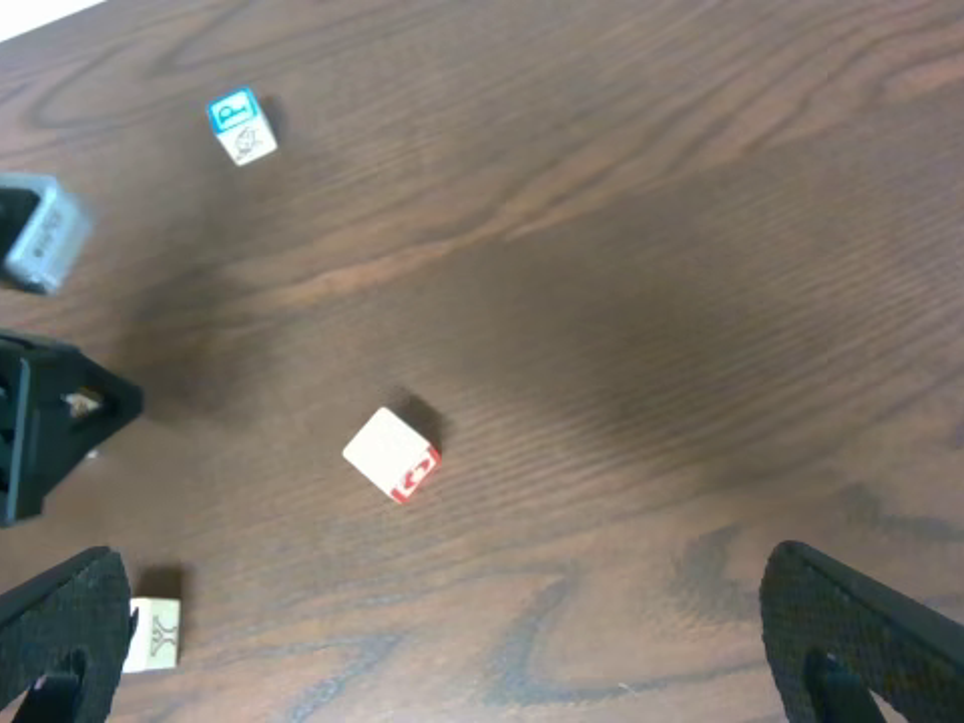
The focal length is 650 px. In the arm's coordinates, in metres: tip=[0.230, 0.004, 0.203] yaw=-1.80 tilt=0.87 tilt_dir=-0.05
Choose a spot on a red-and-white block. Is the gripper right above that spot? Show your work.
Red-and-white block: at (390, 452)
Spot straight below the gripper: (535, 635)
Gap right in the image ≈ -0.060 m
Gap up in the image ≈ 0.076 m
Image right, in the arm's axes = (cos(yaw), sin(yaw)) = (cos(-1.80), sin(-1.80)) = (-0.227, -0.974)
Image up, in the arm's axes = (-sin(yaw), cos(yaw)) = (0.974, -0.227)
Move = gap right * image right + gap up * image up = -0.060 * (-0.227, -0.974) + 0.076 * (0.974, -0.227) = (0.088, 0.041) m
New position = tip + move = (0.230, 0.004) + (0.088, 0.041) = (0.318, 0.045) m
Length of the move = sqrt(0.088^2 + 0.041^2) = 0.097 m
Lined up (within 0.02 m)? 0.097 >= 0.02, so no
